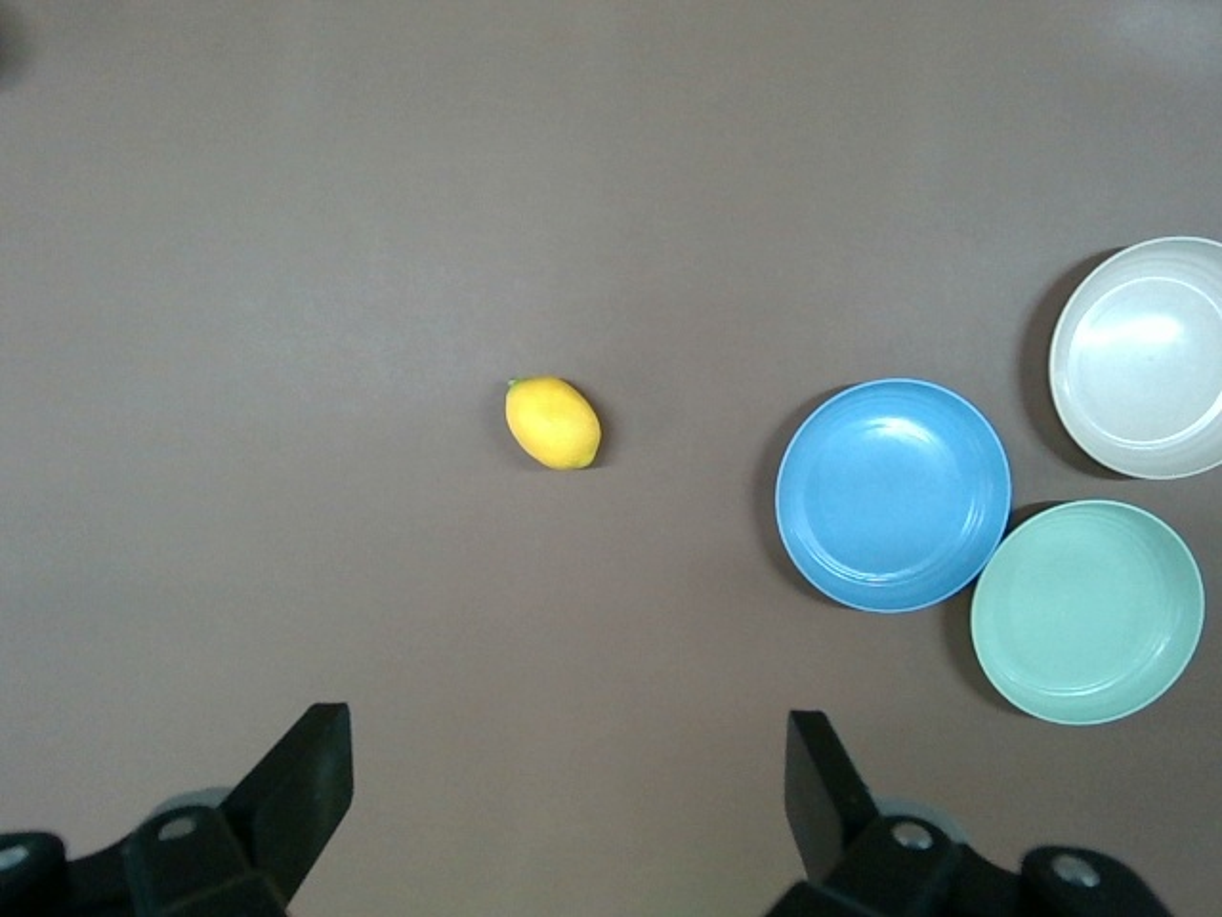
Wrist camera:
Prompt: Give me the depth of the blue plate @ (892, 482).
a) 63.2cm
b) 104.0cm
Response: a

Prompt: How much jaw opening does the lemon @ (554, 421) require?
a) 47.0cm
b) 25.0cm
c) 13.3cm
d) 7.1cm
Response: d

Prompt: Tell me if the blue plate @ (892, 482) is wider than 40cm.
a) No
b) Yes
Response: a

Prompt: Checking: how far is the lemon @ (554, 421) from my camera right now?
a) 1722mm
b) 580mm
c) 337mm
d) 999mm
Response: b

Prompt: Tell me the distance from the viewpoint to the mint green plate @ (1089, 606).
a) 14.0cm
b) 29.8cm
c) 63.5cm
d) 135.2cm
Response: c

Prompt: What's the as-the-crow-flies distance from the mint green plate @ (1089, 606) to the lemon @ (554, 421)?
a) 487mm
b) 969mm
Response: a

